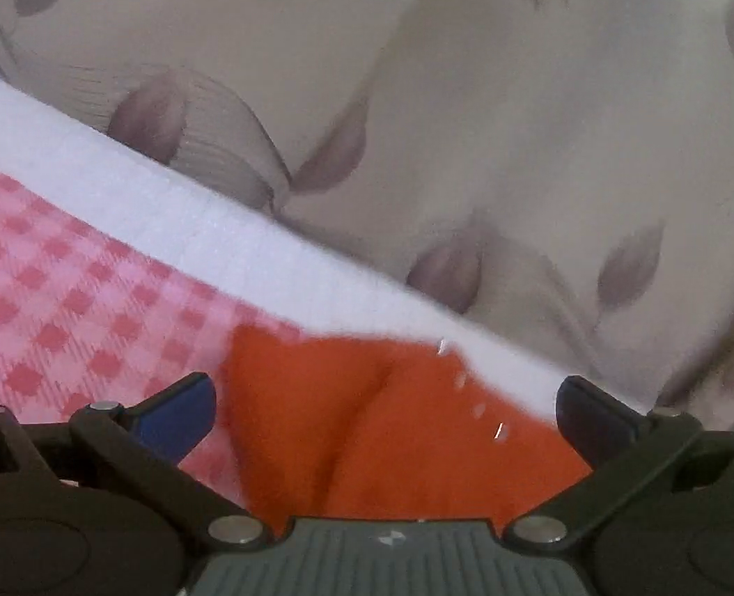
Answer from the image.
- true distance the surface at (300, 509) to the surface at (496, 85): 0.268 m.
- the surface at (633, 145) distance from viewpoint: 0.326 m.
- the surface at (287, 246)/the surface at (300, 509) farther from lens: The surface at (287, 246).
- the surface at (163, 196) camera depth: 0.299 m.
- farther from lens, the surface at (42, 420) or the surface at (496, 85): The surface at (496, 85).
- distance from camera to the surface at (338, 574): 0.056 m.
